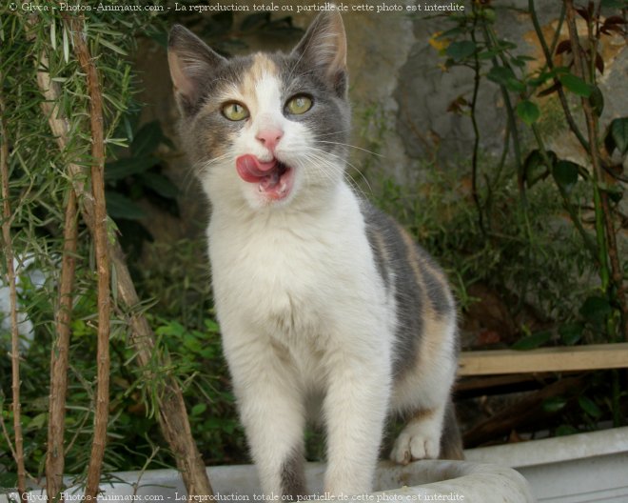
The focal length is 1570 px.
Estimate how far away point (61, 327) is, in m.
0.77
